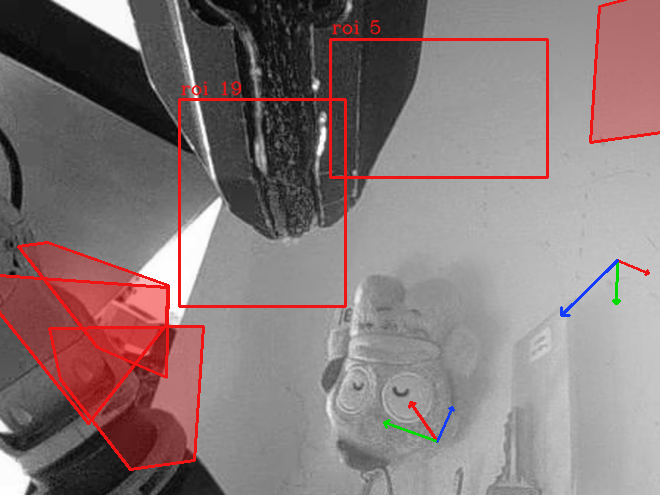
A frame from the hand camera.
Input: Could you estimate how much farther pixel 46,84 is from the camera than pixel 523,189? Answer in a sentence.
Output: With pixel 523,189 set to zero depth, pixel 46,84 sits at 127 millimetres.
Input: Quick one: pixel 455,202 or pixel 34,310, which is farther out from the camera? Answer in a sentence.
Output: Of pixel 34,310 and pixel 455,202, the more remote from the camera is pixel 455,202.
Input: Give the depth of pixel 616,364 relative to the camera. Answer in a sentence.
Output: In this image, the depth of pixel 616,364 is roughly 205 millimetres.
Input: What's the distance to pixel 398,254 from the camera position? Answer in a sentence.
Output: Relative to the camera, pixel 398,254 sits at a depth of 298 millimetres.
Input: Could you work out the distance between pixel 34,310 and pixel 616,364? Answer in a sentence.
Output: The distance separating pixel 34,310 and pixel 616,364 is roughly 222 millimetres.
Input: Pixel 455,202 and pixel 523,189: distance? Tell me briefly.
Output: Straight-line distance, pixel 455,202 to pixel 523,189: 34 millimetres.
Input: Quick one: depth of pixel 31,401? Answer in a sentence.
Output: Seen from the camera, pixel 31,401 lies at a depth of 237 millimetres.
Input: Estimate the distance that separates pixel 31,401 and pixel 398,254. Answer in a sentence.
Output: Pixel 398,254 lies at a distance from pixel 31,401 of about 172 millimetres.
